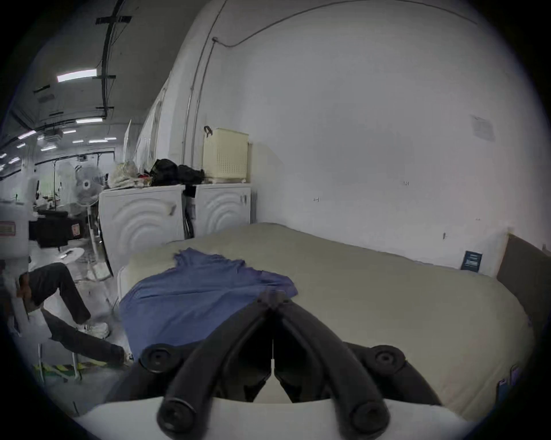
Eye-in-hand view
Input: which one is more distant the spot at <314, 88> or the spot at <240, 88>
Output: The spot at <240, 88>
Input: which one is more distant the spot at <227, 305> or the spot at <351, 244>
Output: The spot at <351, 244>
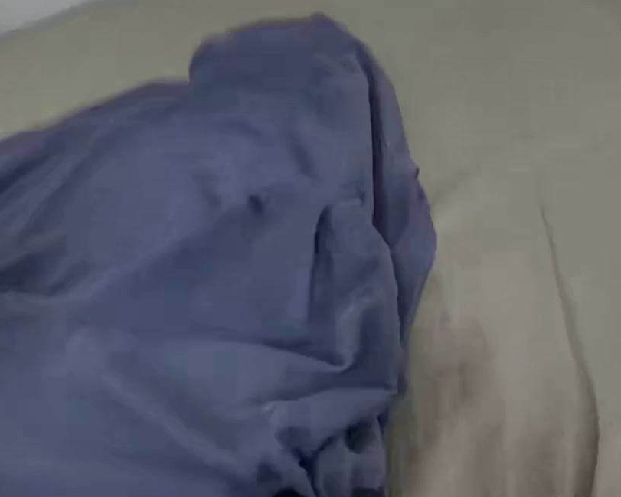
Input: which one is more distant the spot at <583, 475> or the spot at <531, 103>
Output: The spot at <531, 103>
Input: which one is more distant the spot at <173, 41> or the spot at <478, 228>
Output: The spot at <173, 41>
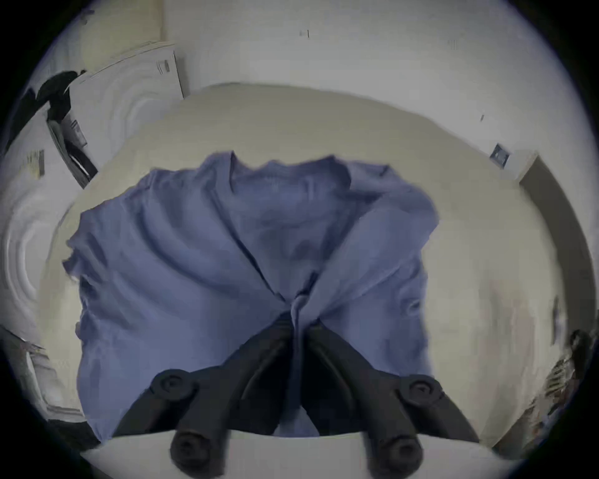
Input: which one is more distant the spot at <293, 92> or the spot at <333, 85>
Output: The spot at <333, 85>
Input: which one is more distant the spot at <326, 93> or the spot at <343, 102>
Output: The spot at <326, 93>
